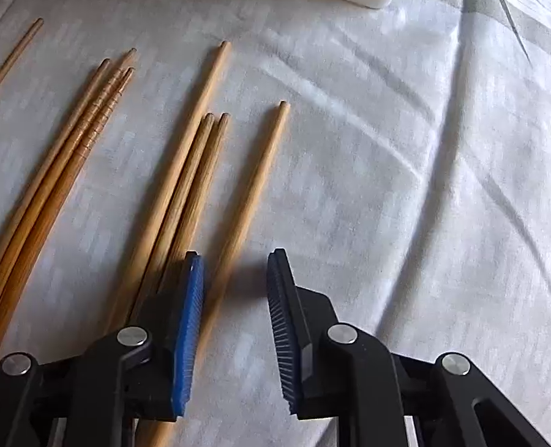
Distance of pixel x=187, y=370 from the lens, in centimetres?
8 centimetres
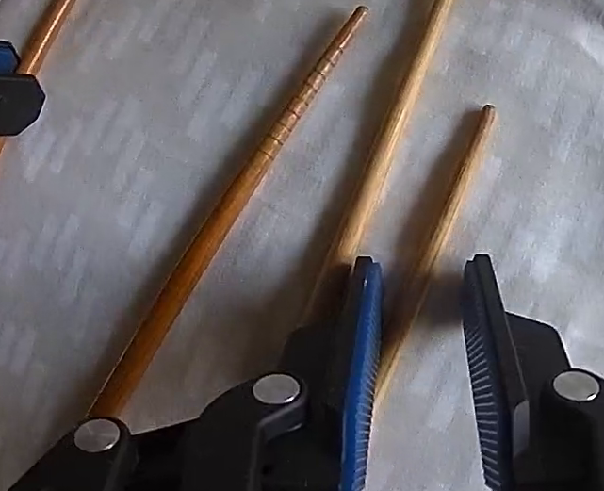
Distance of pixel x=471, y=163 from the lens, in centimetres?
13 centimetres
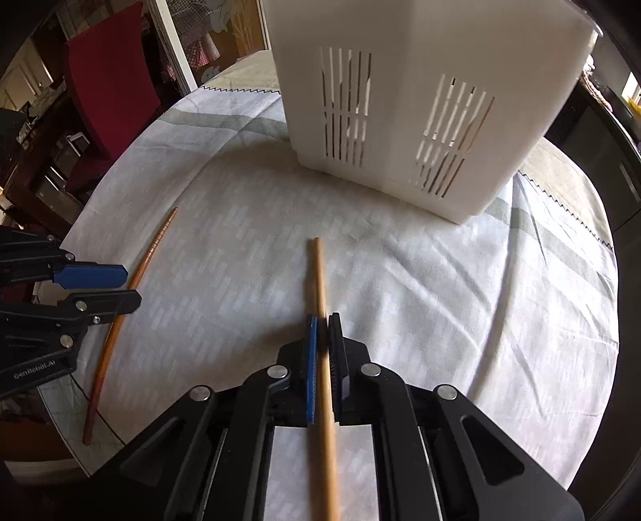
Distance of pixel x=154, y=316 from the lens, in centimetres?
14 centimetres
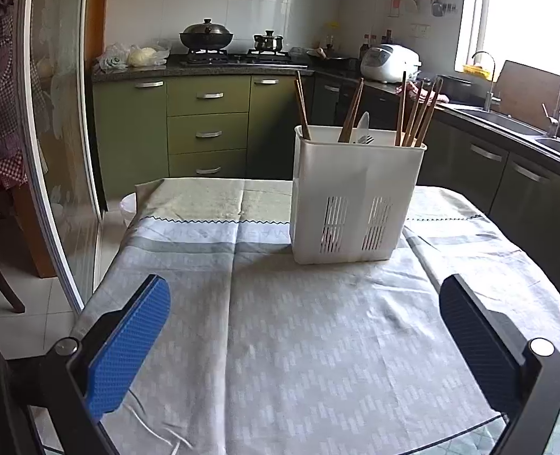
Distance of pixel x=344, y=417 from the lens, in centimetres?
23 centimetres
